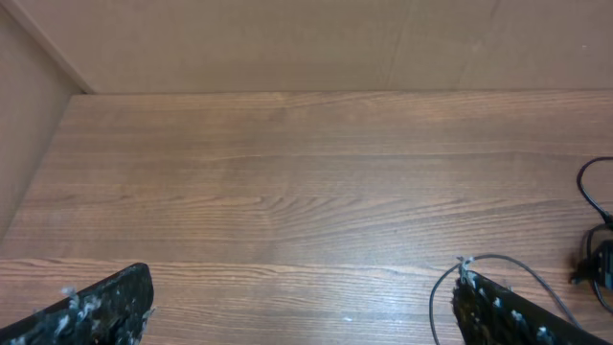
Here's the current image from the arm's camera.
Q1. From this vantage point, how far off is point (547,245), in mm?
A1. 517 millimetres

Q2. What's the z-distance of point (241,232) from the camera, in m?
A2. 0.550 metres

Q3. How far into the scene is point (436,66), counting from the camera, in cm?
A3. 62.3 centimetres

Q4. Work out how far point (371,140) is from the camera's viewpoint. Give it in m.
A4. 0.628 metres

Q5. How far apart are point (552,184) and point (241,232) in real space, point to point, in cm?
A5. 57.3 centimetres

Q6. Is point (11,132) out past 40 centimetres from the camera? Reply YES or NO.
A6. YES

